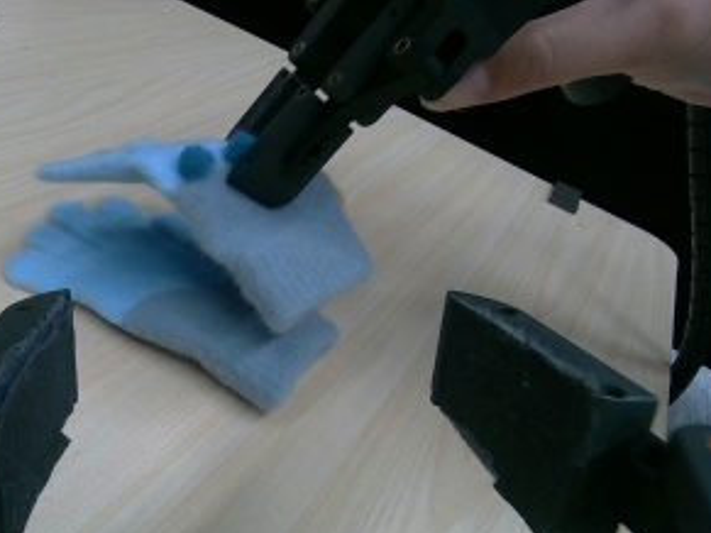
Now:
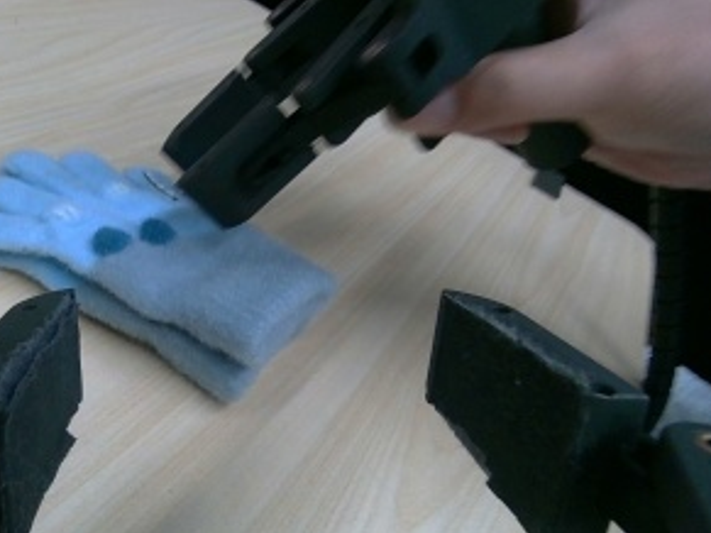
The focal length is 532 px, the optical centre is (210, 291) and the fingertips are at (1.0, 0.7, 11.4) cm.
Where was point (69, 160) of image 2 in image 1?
[103, 205]
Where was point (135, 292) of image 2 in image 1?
[180, 308]
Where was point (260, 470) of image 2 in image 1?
[301, 475]
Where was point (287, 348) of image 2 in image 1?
[320, 361]
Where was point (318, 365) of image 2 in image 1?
[351, 378]
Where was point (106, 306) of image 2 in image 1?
[154, 326]
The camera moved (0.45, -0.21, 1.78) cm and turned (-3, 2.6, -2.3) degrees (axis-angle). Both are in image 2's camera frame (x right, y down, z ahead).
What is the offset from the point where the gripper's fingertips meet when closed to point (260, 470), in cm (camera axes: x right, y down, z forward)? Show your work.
In image 1: (301, 475)
Lens distortion: small
Without the rotation = (301, 475) rotated by (3, -2.6, 2.3) degrees = (268, 446)
Parallax in y = 446 − 470 = -24 px
Pixels from centre = 446 − 291 = 155 px
Depth = (focal length × move down − pixels from centre × move ahead) / parallax = (532 × (-0.21) − 155 × 1.78) / (-24) = (-111.72 − 275.9) / (-24) = -387.62 / (-24) = 16.2 cm
Right of the camera = (x − centre x) × depth / focal length = (260 − 210) × 16.2 / 532 = 1.5 cm
Down from the camera = (y − centre y) × depth / focal length = (470 − 291) × 16.2 / 532 = 5.5 cm
Offset = (right, down, depth) − fingertips = (1.5, 5.5, 16.2) − (1.0, 0.7, 11.4) = (0.5, 4.8, 4.8) cm
Is that point where the fingertips would close? no
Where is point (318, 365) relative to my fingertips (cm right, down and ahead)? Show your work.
In image 1: (351, 378)
Lens distortion: small
Without the rotation = (351, 378) rotated by (3, -2.6, 2.3) degrees = (322, 354)
Parallax in y = 354 − 365 = -11 px
Pixels from centre = 354 − 291 = 63 px
Depth = (focal length × move down − pixels from centre × move ahead) / parallax = (532 × (-0.21) − 63 × 1.78) / (-11) = (-111.72 − 112.14) / (-11) = -223.86 / (-11) = 20.4 cm
Right of the camera = (x − centre x) × depth / focal length = (318 − 210) × 20.4 / 532 = 4.1 cm
Down from the camera = (y − centre y) × depth / focal length = (365 − 291) × 20.4 / 532 = 2.8 cm
Offset = (right, down, depth) − fingertips = (4.1, 2.8, 20.4) − (1.0, 0.7, 11.4) = (3.1, 2.1, 9.0) cm
Is that point where the fingertips would close? no
